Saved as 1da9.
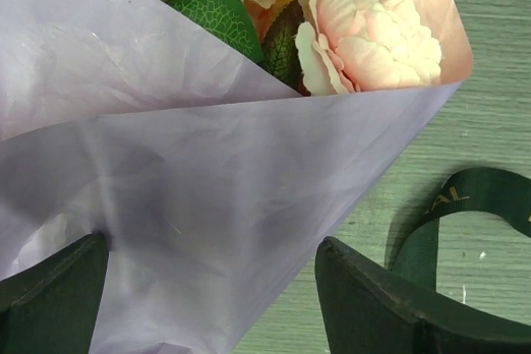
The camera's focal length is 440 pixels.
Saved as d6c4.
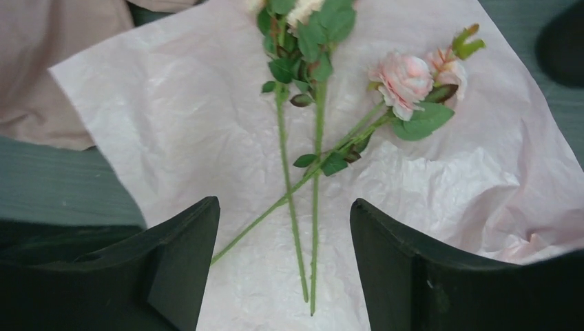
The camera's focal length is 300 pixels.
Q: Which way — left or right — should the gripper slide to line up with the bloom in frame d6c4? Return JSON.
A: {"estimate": "right"}
